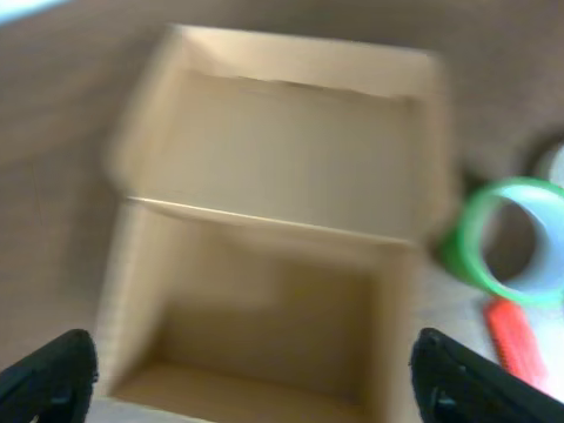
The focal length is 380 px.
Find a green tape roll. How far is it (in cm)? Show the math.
Location: (558, 274)
Edges: (498, 295), (562, 190)
Apparent size = sqrt((562 - 498)**2 + (295 - 190)**2) = 123 px
Real size ~ 8.8 cm
Depth = focal length * real size / apparent size = 380 * 8.8 / 123 = 27.2 cm
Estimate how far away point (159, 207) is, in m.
0.278
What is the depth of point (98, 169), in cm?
37.1
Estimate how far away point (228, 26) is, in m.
0.366
